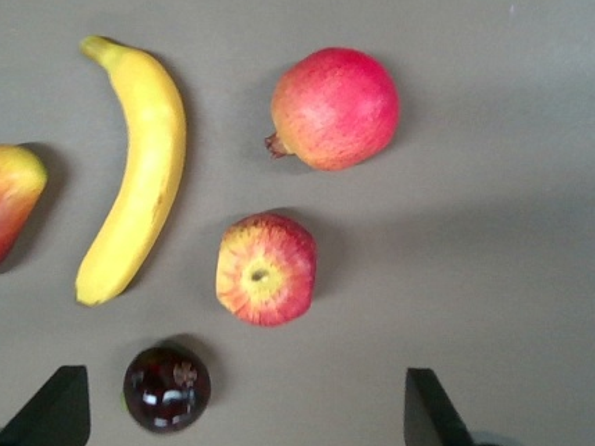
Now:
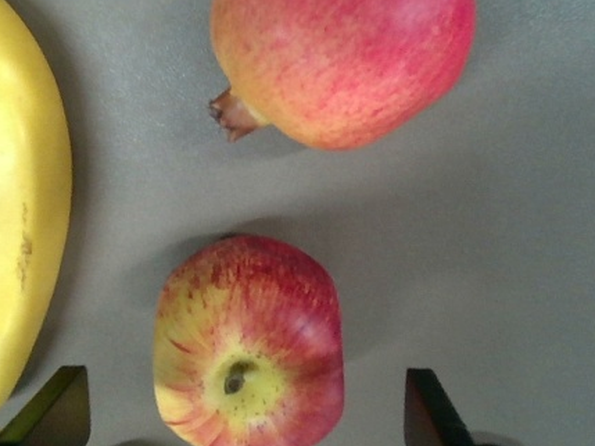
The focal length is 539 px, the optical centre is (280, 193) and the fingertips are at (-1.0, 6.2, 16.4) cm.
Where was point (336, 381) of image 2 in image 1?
[307, 283]
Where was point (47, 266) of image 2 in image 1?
[164, 213]
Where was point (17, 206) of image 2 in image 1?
[160, 177]
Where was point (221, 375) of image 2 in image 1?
[250, 272]
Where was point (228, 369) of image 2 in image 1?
[254, 271]
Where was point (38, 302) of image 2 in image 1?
[155, 232]
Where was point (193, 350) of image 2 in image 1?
[239, 255]
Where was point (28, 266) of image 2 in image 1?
[157, 210]
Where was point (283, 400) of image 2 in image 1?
[280, 289]
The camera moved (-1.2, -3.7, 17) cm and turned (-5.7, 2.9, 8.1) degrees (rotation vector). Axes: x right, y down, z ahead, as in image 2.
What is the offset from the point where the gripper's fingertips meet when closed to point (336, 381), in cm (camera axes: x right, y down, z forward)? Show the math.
Same point in image 1: (307, 283)
Lens distortion: small
With the camera's turn undone = (307, 283) rotated by (5.7, -2.9, -8.1) degrees = (288, 226)
Parallax in y = 226 - 381 = -155 px
Pixels from centre = 226 - 193 = 33 px
Depth = (focal length · move down - pixels from centre · move ahead) / parallax = (539 · (-3.7) - 33 · 17) / (-155) = (-1994.3 - 561) / (-155) = -2555.3 / (-155) = 16.5 cm
Right of the camera = (x - centre x) · depth / focal length = (336 - 280) · 16.5 / 539 = 1.7 cm
Down from the camera = (y - centre y) · depth / focal length = (381 - 193) · 16.5 / 539 = 5.8 cm
Offset = (right, down, depth) - fingertips = (1.7, 5.8, 16.5) - (-1.0, 6.2, 16.4) = (2.7, -0.4, 0.1) cm
Would closing now pinch that exact spot? maybe
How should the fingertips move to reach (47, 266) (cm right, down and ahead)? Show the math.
Same point in image 1: (164, 213)
Lens distortion: small
With the camera's turn undone = (164, 213) rotated by (5.7, -2.9, -8.1) degrees = (135, 178)
Parallax in x = 135 - 47 = 88 px
Pixels from centre = 135 - 280 = -145 px
Depth = (focal length · move right - pixels from centre · move ahead) / parallax = (539 · (-1.2) - (-145) · 17) / 88 = (-646.8 - (-2465)) / 88 = 1818.2 / 88 = 20.7 cm
Right of the camera = (x - centre x) · depth / focal length = (47 - 280) · 20.7 / 539 = -8.9 cm
Down from the camera = (y - centre y) · depth / focal length = (266 - 193) · 20.7 / 539 = 2.8 cm
Offset = (right, down, depth) - fingertips = (-8.9, 2.8, 20.7) - (-1.0, 6.2, 16.4) = (-7.9, -3.4, 4.3) cm
Would closing now pinch that exact spot? no
